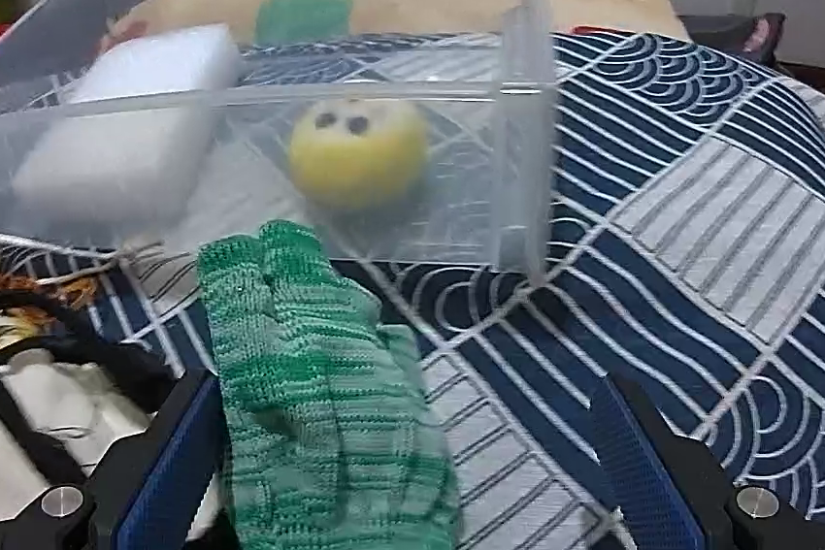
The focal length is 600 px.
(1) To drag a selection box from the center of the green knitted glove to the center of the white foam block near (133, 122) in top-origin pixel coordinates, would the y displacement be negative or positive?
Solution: negative
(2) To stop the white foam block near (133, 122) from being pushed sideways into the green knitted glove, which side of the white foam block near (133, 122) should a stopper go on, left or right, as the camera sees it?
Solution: right
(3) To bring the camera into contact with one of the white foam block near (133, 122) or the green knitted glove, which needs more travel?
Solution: the white foam block
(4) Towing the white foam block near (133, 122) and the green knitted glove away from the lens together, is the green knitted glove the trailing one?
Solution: yes
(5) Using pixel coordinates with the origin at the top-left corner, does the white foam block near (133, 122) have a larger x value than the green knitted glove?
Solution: no
